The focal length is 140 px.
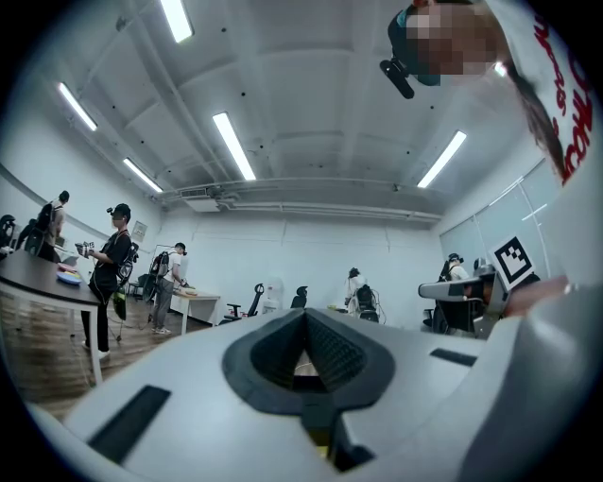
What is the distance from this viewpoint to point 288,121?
197.5 centimetres

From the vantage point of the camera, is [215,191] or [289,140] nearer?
[289,140]

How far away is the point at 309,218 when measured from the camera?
3.27 m

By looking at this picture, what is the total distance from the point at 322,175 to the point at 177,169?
11.774ft

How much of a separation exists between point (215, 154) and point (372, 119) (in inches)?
118.15

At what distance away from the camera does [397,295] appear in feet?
8.44

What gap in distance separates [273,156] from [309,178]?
979 mm

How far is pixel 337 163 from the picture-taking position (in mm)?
2819

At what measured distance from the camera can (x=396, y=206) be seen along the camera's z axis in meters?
3.13

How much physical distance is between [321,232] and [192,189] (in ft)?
10.52

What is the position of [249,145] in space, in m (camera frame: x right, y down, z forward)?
(-1.030, -1.883, 2.393)

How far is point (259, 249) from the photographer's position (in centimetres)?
308.0

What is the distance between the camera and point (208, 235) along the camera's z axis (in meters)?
3.27

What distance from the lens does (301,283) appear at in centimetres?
279.1

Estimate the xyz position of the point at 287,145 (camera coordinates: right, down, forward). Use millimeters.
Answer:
(-265, -1845, 2427)

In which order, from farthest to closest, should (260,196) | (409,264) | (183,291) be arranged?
(260,196) → (409,264) → (183,291)

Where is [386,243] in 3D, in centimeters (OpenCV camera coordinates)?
(192.5, 5.5, 296.5)

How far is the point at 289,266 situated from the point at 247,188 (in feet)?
6.59

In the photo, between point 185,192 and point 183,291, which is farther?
point 185,192

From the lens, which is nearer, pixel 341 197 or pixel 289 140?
pixel 289 140

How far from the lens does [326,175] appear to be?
3.15m

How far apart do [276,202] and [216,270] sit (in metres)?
2.05

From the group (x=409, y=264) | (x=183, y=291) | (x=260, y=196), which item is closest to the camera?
(x=183, y=291)
